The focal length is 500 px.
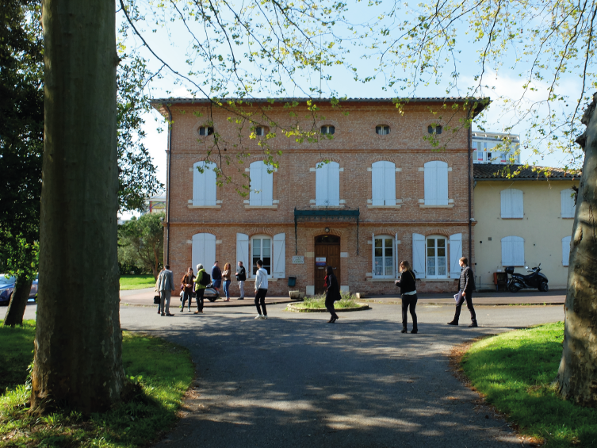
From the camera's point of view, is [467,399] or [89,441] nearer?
[89,441]

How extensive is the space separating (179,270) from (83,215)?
18.5m

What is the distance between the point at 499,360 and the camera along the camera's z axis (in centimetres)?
700

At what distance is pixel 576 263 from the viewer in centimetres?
514

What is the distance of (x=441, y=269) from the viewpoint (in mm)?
22646

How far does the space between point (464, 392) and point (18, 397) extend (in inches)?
194

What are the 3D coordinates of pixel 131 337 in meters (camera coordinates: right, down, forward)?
(-3.61, 2.45, 10.69)

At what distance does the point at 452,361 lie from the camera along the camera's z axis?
782 cm

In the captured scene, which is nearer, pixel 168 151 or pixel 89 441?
pixel 89 441

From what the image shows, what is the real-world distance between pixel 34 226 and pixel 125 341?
2.89 metres

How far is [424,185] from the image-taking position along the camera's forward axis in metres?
22.7

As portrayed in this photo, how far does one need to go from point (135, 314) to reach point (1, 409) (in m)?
11.7

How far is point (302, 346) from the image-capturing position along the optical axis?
905 centimetres

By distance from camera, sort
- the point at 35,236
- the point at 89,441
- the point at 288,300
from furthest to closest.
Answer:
the point at 288,300 > the point at 35,236 > the point at 89,441

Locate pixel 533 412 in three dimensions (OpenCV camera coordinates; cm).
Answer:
(228, 184, 482)

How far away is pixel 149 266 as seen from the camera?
40.5m

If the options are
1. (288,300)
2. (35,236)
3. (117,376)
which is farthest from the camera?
(288,300)

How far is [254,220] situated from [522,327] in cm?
1388

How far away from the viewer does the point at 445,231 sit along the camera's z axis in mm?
22615

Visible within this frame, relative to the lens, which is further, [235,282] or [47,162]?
[235,282]

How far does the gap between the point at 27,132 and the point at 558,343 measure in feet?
33.0

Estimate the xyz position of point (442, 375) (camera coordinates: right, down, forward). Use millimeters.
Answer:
(2002, 2101, 6873)

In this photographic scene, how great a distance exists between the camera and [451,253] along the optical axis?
22.6m
